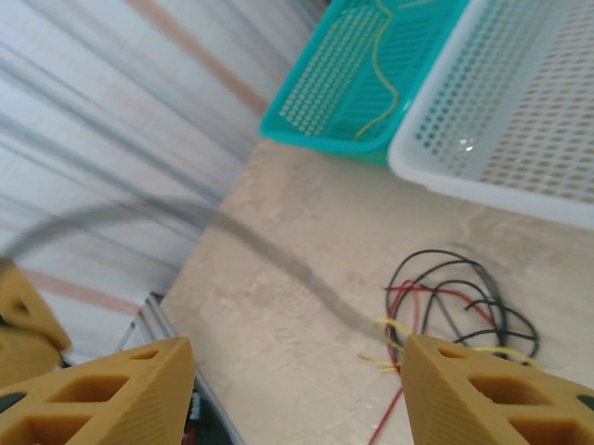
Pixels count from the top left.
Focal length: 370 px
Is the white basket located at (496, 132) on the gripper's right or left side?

right

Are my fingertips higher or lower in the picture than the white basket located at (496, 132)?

lower

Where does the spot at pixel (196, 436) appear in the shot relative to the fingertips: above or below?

below

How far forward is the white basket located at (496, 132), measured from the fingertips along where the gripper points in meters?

about 0.339m

